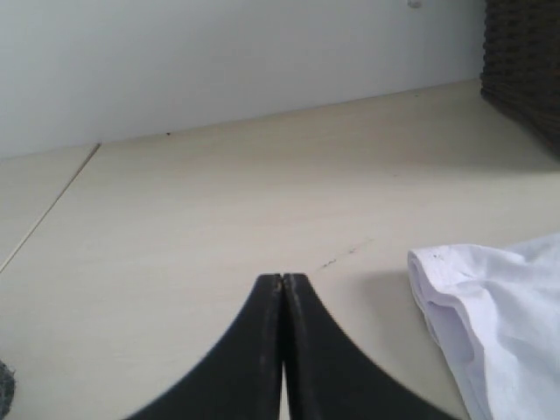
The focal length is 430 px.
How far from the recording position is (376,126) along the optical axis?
0.577m

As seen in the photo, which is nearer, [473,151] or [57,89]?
[473,151]

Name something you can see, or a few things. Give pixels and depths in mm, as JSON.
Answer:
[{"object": "bare table", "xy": [218, 201], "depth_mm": 490}]

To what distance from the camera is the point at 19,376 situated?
0.331m

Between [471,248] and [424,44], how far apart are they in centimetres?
38.9

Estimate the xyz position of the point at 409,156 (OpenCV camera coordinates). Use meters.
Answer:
(0.151, -0.040, 0.499)

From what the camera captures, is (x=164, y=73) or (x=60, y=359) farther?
(x=164, y=73)

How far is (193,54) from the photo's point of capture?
625 millimetres

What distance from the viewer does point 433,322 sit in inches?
11.81

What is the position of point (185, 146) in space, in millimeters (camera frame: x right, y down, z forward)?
(-136, -65, 633)

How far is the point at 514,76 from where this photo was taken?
502 millimetres

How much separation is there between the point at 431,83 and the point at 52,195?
55.9 cm

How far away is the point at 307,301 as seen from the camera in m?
0.098

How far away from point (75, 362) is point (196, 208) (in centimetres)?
19.9

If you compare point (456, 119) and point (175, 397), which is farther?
point (456, 119)

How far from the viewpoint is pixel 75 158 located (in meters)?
0.663

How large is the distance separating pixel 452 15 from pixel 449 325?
46.3 centimetres

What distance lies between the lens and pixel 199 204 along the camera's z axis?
0.493m
